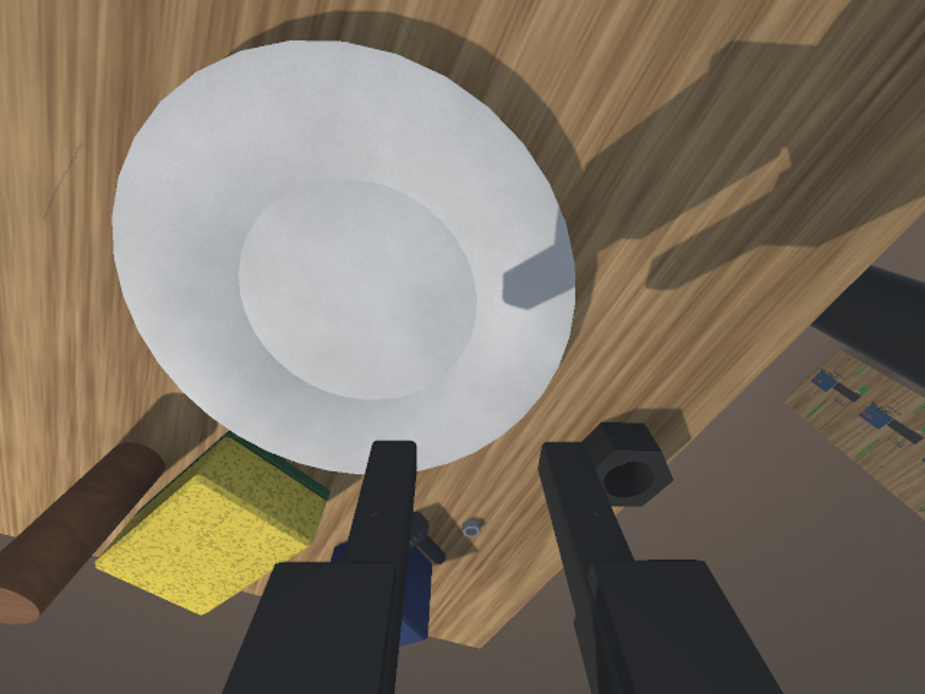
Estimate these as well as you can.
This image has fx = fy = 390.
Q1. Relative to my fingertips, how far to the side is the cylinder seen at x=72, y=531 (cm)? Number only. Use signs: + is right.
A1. -16.8

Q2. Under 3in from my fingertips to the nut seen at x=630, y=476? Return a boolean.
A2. False

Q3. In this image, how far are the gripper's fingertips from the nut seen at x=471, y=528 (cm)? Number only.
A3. 14.4

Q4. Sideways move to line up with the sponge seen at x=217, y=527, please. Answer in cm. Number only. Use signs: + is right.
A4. -12.0

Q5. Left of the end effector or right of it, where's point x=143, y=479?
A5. left

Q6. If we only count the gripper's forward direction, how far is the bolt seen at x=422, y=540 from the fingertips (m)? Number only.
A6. 0.054

